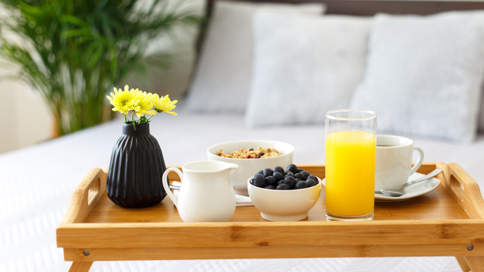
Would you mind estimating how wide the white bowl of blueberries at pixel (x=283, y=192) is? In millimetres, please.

97

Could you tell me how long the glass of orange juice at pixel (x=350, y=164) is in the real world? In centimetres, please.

14.8

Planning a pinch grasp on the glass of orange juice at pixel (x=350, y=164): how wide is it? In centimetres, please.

6.5

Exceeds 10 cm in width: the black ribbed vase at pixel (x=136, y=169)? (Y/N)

N

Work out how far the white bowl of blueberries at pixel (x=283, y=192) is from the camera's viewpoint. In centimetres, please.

111.0

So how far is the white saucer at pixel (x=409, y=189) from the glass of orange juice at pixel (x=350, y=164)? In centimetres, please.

16.4

